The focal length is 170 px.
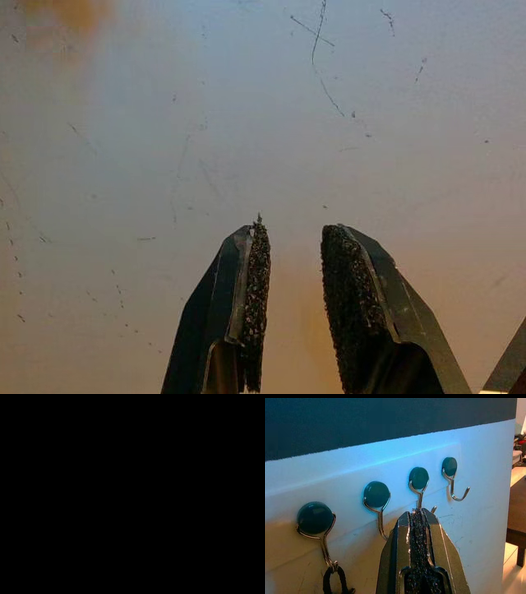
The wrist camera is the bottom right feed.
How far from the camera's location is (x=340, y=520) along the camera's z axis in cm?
9.7

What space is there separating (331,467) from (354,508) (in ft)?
0.09

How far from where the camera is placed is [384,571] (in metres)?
0.07

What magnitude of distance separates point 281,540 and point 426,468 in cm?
10.4

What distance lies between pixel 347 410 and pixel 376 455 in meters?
0.03

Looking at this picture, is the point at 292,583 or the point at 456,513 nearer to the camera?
the point at 292,583

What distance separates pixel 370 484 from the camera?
0.338ft

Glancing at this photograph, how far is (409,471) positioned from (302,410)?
0.240ft

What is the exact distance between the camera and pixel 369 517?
107 millimetres

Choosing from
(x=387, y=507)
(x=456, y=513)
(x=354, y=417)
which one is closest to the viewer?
(x=354, y=417)

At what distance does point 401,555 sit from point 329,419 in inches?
3.05

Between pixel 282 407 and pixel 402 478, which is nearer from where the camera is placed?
pixel 282 407

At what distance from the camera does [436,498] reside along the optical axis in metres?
0.15

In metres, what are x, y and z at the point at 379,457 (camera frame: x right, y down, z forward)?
(-0.011, -0.025, 0.107)

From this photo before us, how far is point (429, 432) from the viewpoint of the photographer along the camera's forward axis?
13.0 centimetres

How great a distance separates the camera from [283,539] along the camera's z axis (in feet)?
0.27

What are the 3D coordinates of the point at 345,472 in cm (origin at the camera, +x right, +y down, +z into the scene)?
(-2.9, -1.3, 9.5)

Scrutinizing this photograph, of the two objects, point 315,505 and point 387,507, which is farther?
point 387,507

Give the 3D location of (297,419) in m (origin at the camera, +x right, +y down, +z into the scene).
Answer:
(-0.047, -0.037, 0.079)

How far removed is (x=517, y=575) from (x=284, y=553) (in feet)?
4.74

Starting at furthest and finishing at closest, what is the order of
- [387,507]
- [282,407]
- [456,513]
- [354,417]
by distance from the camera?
[456,513]
[387,507]
[354,417]
[282,407]

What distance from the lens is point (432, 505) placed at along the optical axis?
144 mm

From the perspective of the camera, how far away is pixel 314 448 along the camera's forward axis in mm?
84
